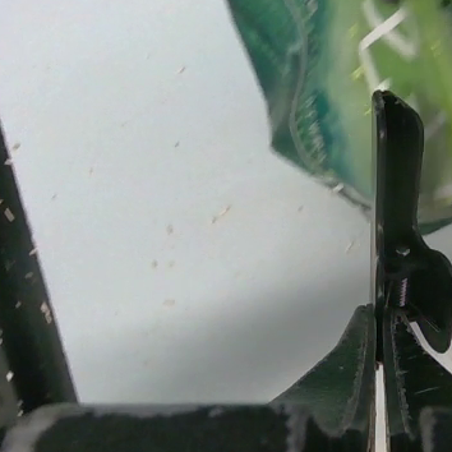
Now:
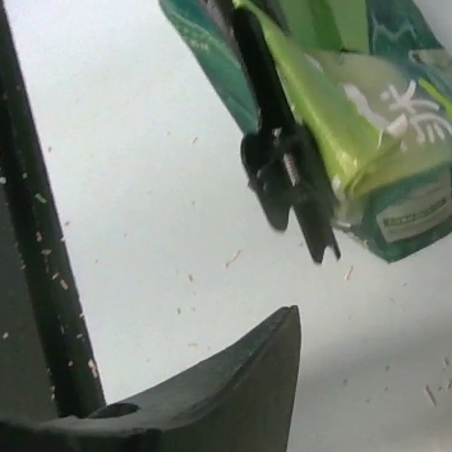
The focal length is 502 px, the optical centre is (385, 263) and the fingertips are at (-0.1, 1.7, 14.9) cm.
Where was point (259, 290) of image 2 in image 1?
[251, 252]
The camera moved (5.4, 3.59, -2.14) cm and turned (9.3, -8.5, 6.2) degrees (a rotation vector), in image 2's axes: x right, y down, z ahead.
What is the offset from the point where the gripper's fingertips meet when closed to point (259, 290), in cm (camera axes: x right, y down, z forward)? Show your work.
In image 1: (251, 252)
Lens distortion: small
Corrected for the turn = (251, 252) rotated by (-9.3, 8.5, -6.2) degrees = (331, 343)
Shift in x = 331 - 259 = 72 px
Pixels from centre = 331 - 385 = -54 px
Depth = (focal length * move right - pixels from centre * move ahead) / shift = (502 * 5.4 - (-54) * (-2.14)) / 72 = (2710.8 - 115.56) / 72 = 2595.24 / 72 = 36.0 cm
Right of the camera = (x - centre x) * depth / focal length = (259 - 385) * 36.0 / 502 = -9.0 cm
Down from the camera = (y - centre y) * depth / focal length = (290 - 263) * 36.0 / 502 = 1.9 cm
Offset = (right, down, depth) - fingertips = (-9.0, 1.9, 36.0) - (-0.1, 1.7, 14.9) = (-8.9, 0.2, 21.1) cm
Between the fingers? no
